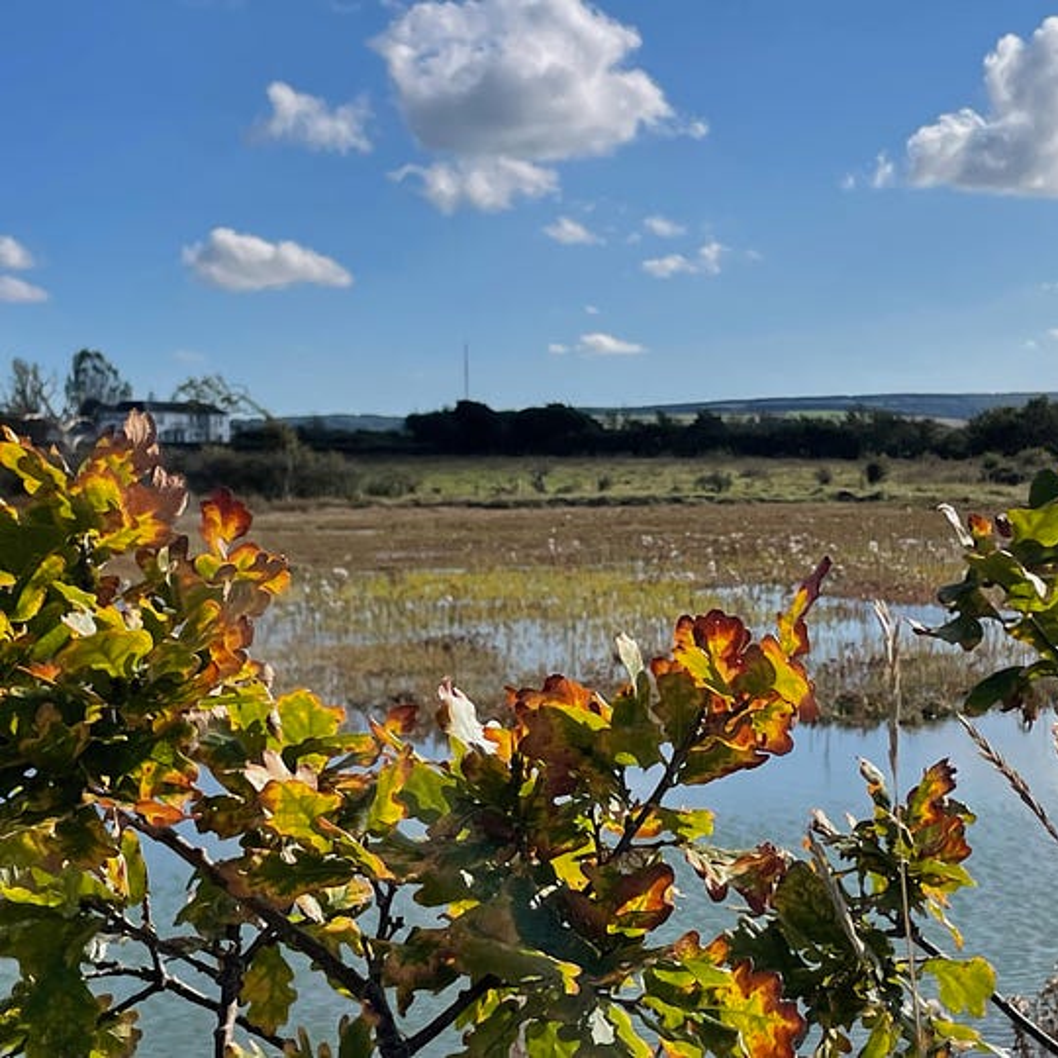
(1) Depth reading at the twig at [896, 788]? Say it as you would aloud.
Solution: One hundred eighty centimetres
